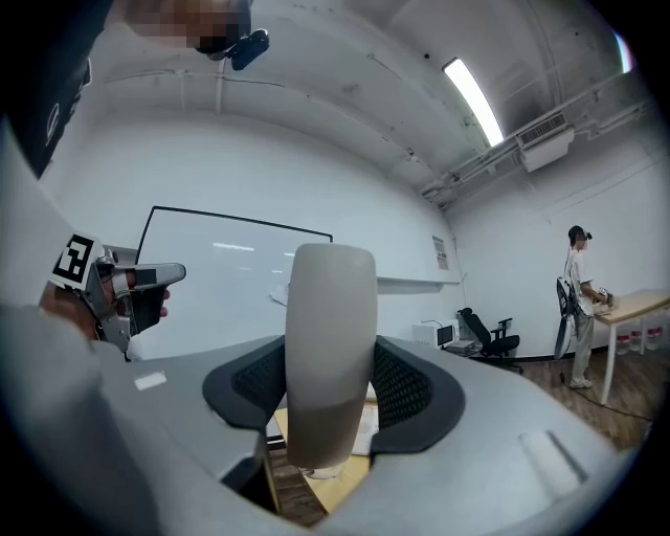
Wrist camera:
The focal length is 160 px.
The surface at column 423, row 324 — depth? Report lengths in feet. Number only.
4.8
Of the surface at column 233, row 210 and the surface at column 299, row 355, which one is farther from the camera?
surface at column 233, row 210
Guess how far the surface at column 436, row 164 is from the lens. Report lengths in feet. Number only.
7.1
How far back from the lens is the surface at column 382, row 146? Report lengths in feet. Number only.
6.1
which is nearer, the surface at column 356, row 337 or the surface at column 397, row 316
surface at column 356, row 337
